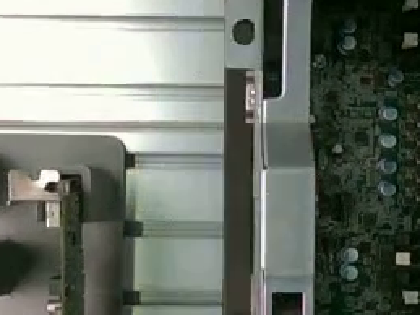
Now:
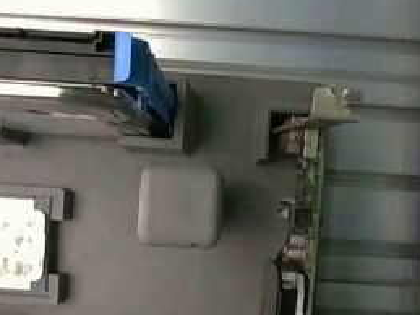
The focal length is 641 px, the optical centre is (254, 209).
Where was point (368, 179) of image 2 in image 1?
[175, 228]
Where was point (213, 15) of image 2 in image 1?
[6, 72]
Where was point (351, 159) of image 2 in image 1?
[157, 210]
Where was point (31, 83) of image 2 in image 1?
out of view
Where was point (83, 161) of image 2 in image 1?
out of view
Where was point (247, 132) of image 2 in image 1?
hidden
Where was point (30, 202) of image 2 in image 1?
out of view
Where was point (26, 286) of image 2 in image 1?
out of view
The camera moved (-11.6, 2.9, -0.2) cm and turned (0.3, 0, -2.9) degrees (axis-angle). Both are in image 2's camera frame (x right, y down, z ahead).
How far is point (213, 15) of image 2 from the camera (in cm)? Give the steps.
Match in image 1: (6, 72)
Lens distortion: small
Without the rotation = (6, 72) rotated by (-0.3, 0, 2.9) degrees = (13, 63)
Shift in x = 13 - 213 = -200 px
Pixels from centre = 13 - 254 = -241 px
Depth = (focal length * move right - pixels from centre * move ahead) / shift = (641 * (-11.6) - (-241) * (-0.2)) / (-200) = (-7435.6 - 48.2) / (-200) = -7483.8 / (-200) = 37.4 cm
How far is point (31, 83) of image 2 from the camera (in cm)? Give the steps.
Match in image 1: out of view, so can't triangulate
Depth by eye ~ 21.6 cm
